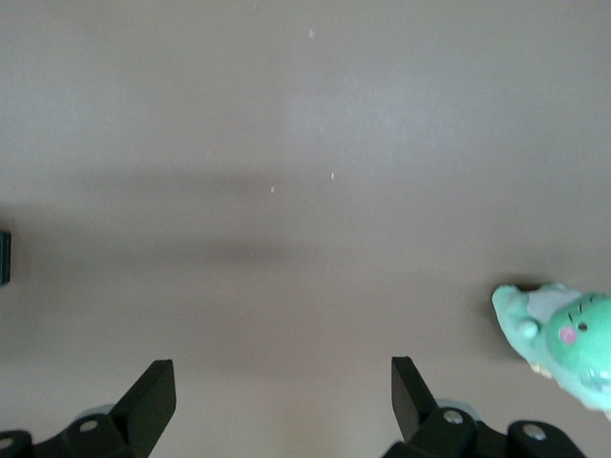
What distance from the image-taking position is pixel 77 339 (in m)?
0.560

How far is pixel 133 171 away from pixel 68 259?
6.55 inches

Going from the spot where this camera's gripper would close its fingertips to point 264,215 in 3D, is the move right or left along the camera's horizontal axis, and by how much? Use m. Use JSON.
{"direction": "left", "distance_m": 0.049}

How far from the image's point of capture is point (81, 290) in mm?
542

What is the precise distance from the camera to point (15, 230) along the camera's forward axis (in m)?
0.523

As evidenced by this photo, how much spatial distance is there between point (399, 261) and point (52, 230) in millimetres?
496

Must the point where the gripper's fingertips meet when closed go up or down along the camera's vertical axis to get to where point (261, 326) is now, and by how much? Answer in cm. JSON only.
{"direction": "down", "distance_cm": 8.4}

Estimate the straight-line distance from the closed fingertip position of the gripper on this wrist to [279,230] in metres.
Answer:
0.360

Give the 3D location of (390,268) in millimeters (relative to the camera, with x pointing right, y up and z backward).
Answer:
(118, -54, -527)

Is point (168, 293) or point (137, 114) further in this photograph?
point (168, 293)

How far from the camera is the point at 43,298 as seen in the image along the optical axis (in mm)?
545

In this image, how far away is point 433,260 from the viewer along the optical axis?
0.523 meters

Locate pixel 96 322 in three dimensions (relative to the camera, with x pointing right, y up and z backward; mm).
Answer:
(-318, -138, -553)

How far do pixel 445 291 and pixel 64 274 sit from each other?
21.89 inches

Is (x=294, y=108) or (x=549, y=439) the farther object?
(x=294, y=108)

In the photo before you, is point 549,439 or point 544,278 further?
point 544,278

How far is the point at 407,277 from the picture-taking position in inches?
20.83

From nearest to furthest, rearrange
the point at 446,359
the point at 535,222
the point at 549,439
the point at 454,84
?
1. the point at 549,439
2. the point at 454,84
3. the point at 535,222
4. the point at 446,359

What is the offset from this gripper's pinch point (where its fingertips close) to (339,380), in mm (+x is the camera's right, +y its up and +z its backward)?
(59, -171, -403)

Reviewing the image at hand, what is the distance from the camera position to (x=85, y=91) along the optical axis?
18.90 inches

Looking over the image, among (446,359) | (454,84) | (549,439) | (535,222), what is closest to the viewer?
(549,439)

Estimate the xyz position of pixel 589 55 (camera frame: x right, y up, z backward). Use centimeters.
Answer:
(35.3, 21.9, -46.0)

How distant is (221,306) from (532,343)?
0.415m

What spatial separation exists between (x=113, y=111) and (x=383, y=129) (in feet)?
1.174

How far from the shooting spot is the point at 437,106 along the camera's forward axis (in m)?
0.477

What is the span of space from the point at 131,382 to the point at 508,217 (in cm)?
61.3

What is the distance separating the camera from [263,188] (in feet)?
1.657
